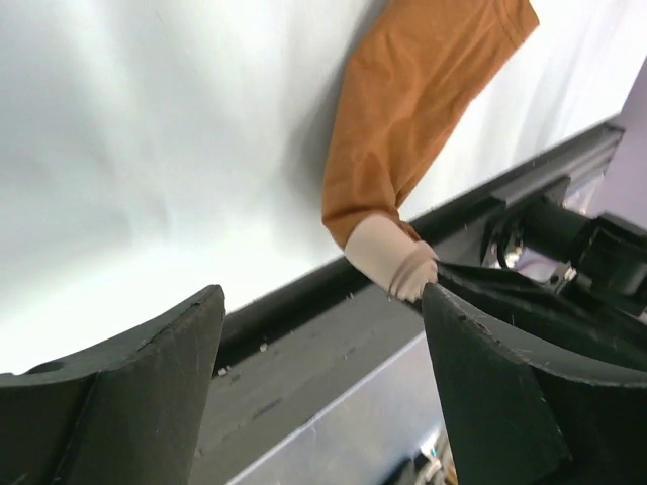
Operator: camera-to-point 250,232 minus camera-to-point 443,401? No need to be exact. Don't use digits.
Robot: Eight centimetres.
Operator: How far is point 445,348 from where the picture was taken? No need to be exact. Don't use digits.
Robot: Twelve centimetres.
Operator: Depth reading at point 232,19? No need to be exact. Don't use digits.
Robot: Fifteen centimetres.
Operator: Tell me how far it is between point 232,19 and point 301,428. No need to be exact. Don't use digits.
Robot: Thirty centimetres.
